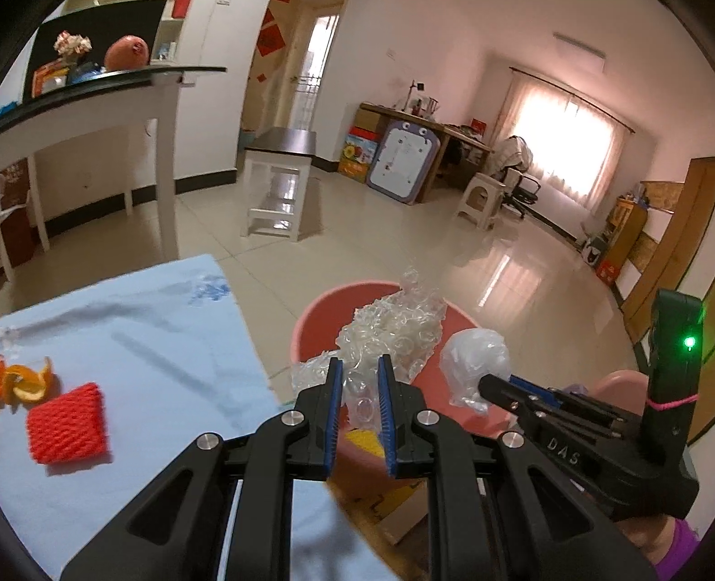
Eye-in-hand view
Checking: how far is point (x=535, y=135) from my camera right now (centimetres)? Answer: 353.2 cm
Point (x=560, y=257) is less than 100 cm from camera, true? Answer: no
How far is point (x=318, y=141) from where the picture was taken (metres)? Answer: 2.444 m
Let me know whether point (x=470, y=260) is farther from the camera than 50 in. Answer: yes
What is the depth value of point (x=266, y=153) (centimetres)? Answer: 102.7 cm
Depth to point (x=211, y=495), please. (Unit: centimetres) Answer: 4.5 cm
